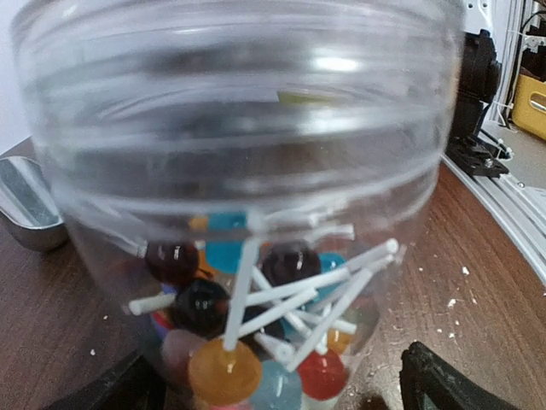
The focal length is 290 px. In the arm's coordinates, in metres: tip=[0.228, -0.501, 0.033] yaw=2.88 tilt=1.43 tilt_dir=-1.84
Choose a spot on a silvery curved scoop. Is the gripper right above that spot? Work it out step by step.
Silvery curved scoop: at (29, 213)
Spot straight below the gripper: (283, 385)
Error right in the picture ≈ -0.184 m
Error up in the picture ≈ 0.079 m
Picture right, in the arm's axes = (cos(yaw), sin(yaw)) = (cos(2.88), sin(2.88)) = (-0.966, 0.259)
Picture up, in the arm's axes = (-sin(yaw), cos(yaw)) = (-0.259, -0.966)
Move = error right × picture right + error up × picture up = -0.184 × (-0.966, 0.259) + 0.079 × (-0.259, -0.966) = (0.157, -0.124) m
New position = tip + move = (0.228, -0.501) + (0.157, -0.124) = (0.385, -0.625) m
Distance to move = √(0.157² + (-0.124)²) = 0.200 m
Lined up (within 0.02 m)? 0.200 ≥ 0.02, so no
